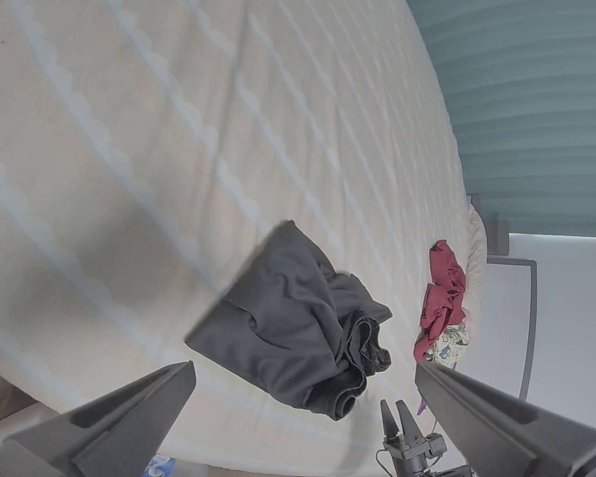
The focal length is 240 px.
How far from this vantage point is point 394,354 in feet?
1.668

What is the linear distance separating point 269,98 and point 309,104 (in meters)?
0.069

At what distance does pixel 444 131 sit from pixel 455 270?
0.593 metres

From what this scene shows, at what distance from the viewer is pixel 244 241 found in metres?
0.234

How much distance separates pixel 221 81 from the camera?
209mm

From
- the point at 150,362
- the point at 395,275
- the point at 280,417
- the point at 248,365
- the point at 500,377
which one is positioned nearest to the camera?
the point at 150,362

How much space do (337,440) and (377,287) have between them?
0.303 meters

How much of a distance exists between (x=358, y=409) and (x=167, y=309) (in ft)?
1.398

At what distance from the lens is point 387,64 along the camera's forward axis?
0.494 m

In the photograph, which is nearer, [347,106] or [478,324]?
[347,106]

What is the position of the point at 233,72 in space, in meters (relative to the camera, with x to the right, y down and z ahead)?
(-0.067, -0.172, 0.218)

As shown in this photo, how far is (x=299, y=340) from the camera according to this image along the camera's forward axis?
257mm

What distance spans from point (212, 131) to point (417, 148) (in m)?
0.587

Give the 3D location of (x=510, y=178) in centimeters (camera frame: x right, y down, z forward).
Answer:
(145.7, -43.1, 129.4)

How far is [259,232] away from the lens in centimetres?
24.6

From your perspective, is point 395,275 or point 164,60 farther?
point 395,275

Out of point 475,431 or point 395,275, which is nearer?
point 475,431

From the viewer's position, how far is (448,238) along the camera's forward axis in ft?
2.827

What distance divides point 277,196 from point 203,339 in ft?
0.534

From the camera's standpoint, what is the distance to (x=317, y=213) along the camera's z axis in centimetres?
31.1

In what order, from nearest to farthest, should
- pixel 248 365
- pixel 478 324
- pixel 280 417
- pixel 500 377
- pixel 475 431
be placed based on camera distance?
pixel 475 431, pixel 248 365, pixel 280 417, pixel 500 377, pixel 478 324

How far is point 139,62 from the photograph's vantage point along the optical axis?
156 millimetres

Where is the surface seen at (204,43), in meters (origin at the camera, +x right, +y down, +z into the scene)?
(-0.094, -0.196, 0.194)
